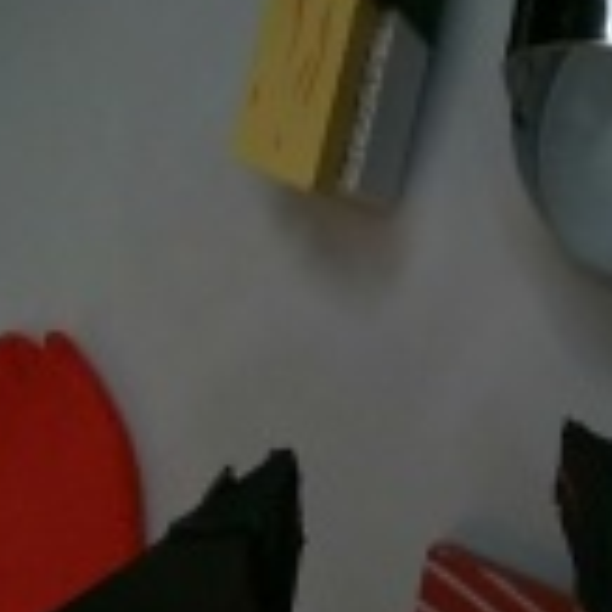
How far back from the lens is point column 160, row 188?
26.5 cm
Who's closer to the camera, point column 266, row 238 or point column 541, row 92?
point column 541, row 92
depth from camera for point column 440, row 463
22.1 cm
Could you estimate how far point column 70, row 395 is from the camera?
26.1 cm
